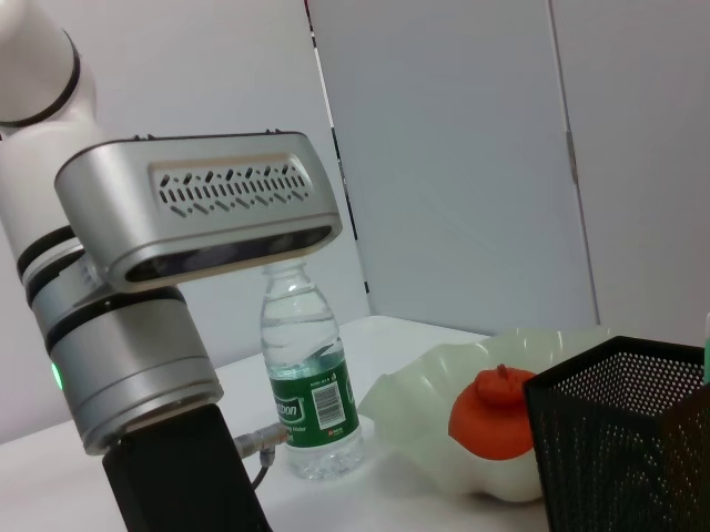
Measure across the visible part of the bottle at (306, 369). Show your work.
Physical span: about 5.7 cm
Endpoints: (270, 378), (344, 361)
Span in pixels = sqrt((344 - 270)^2 + (378 - 361)^2) = 76 px
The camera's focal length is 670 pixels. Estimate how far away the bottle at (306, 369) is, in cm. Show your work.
Distance from the camera = focal length * physical span / span in pixels = 670 * 5.7 / 76 = 50.2 cm
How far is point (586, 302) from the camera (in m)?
0.636
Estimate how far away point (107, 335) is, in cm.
26.8
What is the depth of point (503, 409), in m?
0.436
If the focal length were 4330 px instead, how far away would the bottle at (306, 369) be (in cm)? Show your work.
Distance from the camera = focal length * physical span / span in pixels = 4330 * 5.7 / 76 = 324.8 cm
